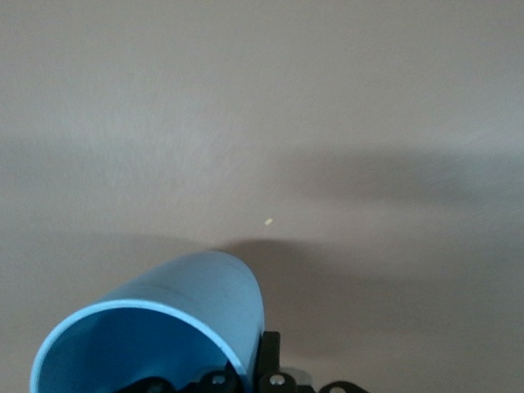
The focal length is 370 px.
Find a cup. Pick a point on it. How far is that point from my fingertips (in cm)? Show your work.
Where the fingertips would meet: pixel (257, 367), depth ≈ 16.4 cm
Cup: pixel (156, 349), depth ≈ 18.3 cm
Ahead = object depth - fingertip depth = 18.3 - 16.4 = 1.9 cm
Right of the fingertips ≈ -5.2 cm
Down from the fingertips ≈ -0.2 cm
Distance = √(ahead² + right² + down²) = √(1.9² + (-5.2)² + (-0.2)²) = 5.5 cm
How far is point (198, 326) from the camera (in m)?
0.115
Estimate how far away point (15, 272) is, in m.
0.254
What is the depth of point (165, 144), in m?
0.233
